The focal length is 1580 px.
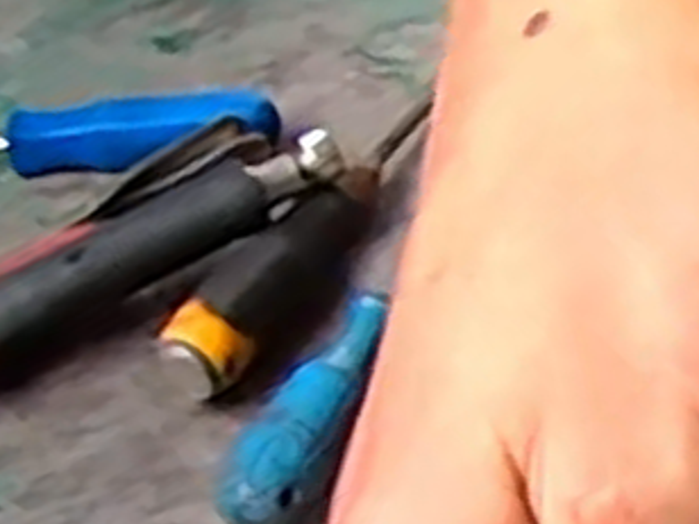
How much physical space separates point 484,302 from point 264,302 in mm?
343

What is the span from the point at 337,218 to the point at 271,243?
3.0 cm

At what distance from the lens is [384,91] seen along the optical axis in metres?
0.640

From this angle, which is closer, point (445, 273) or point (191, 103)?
point (445, 273)

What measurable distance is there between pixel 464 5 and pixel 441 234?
40 millimetres

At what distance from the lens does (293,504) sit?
0.463 meters

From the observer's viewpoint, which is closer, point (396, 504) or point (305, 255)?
point (396, 504)

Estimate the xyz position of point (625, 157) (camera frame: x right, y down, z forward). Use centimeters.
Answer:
(3.2, -1.2, 18.4)

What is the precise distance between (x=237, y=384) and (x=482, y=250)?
333mm

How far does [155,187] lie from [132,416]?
0.092 m

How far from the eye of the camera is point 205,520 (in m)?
0.480

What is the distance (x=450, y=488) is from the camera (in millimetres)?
176

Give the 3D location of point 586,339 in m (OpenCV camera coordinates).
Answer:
(0.026, 0.008, 0.173)

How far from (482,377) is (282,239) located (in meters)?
0.362

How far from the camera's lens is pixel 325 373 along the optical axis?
0.494m

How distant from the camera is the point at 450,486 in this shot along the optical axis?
177mm

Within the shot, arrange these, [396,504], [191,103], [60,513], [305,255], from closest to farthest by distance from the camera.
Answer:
[396,504]
[60,513]
[305,255]
[191,103]

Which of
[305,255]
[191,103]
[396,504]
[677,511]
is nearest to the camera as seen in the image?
[677,511]

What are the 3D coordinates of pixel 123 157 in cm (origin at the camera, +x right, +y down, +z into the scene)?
(-8.4, -3.9, 61.5)

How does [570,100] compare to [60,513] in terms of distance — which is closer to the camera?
[570,100]

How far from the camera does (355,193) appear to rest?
560 mm

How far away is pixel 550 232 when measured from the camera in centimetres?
18.3

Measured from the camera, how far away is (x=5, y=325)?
520 mm
